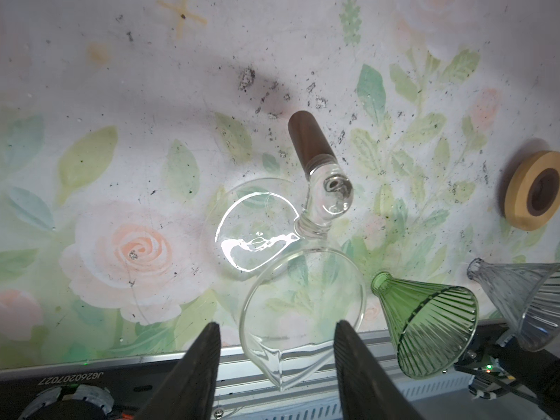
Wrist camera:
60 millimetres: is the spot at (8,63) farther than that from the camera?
yes
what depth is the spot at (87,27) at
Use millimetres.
152 millimetres
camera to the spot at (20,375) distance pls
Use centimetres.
19.6 centimetres
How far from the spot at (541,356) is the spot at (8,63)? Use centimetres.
66.5 centimetres
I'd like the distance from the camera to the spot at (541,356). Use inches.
14.1 inches
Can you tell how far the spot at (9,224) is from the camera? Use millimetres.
168 millimetres
